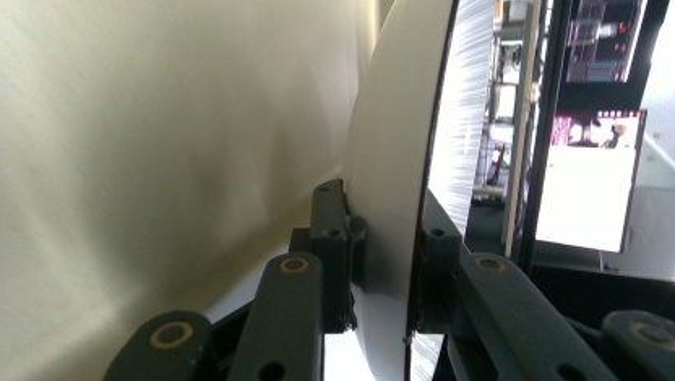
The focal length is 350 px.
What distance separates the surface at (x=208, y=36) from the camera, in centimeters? 9.1
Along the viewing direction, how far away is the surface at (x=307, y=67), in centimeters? 16.0
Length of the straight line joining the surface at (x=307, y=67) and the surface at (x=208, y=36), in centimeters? 7.4
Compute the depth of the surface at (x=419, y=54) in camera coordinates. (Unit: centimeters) 7.4
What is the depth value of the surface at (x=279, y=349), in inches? 1.9
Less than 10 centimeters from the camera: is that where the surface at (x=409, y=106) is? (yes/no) yes
